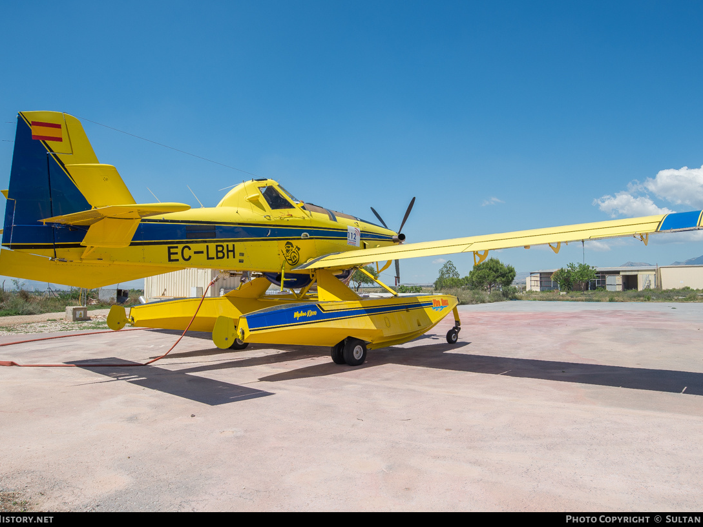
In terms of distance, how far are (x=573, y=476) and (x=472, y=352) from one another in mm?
6819

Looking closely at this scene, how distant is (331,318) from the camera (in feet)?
27.0

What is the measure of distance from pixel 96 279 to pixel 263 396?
4.27m

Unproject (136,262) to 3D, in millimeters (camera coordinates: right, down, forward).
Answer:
(-3801, -14, 7450)

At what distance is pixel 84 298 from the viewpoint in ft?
63.5

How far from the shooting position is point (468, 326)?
52.6ft

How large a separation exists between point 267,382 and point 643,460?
5.41 m

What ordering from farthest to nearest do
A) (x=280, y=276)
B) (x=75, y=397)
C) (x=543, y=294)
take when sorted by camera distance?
(x=543, y=294) → (x=280, y=276) → (x=75, y=397)

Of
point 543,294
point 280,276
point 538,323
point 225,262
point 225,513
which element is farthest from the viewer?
point 543,294

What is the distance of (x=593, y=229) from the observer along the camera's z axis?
7096 mm

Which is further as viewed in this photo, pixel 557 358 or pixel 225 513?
pixel 557 358

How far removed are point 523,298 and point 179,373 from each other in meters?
46.0

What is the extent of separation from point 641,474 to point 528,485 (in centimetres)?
103

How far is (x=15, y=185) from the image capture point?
677cm

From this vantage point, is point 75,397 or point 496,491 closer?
point 496,491

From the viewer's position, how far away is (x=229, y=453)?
398cm

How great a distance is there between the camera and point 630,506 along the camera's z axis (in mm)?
2855

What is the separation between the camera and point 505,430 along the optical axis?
4543 millimetres

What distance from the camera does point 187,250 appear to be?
316 inches

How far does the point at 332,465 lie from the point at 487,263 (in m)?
70.5

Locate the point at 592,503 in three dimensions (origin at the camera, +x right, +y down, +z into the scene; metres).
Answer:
(1.71, 1.70, 2.91)

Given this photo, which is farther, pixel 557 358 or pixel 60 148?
pixel 557 358

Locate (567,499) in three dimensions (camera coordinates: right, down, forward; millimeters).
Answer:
(1560, 1703, 2966)
